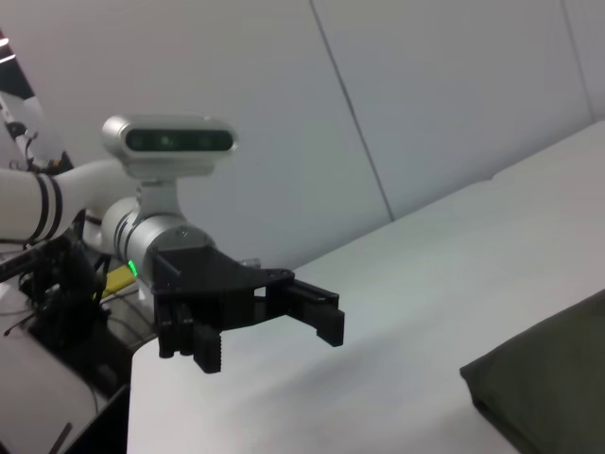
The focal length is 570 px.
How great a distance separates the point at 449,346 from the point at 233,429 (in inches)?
8.23

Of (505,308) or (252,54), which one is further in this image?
(252,54)

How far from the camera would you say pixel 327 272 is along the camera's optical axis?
0.816m

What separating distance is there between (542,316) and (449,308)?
97 millimetres

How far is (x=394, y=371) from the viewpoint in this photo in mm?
509

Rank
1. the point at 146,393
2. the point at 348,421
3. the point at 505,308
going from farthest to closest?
1. the point at 146,393
2. the point at 505,308
3. the point at 348,421

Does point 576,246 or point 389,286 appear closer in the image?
point 576,246

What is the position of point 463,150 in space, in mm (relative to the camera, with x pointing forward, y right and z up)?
(939, 254, 129)

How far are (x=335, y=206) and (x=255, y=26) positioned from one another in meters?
0.291

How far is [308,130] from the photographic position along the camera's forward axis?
2.852 ft

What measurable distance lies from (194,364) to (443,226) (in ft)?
1.255

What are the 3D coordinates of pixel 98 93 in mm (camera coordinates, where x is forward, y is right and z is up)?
(787, -285, 186)

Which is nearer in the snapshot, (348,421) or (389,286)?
(348,421)

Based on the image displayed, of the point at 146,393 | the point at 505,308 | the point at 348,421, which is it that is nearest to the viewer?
the point at 348,421

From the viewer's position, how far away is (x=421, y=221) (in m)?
0.861

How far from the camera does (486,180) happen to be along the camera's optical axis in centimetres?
94.8

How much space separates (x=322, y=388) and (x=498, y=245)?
0.284m

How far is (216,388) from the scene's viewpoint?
2.010 ft

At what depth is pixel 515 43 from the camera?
0.922 m

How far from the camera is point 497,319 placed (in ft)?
1.719

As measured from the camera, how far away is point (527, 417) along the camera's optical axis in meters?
0.382

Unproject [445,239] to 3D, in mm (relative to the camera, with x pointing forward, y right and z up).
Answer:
(754, 181, -13)

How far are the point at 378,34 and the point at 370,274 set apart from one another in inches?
14.65
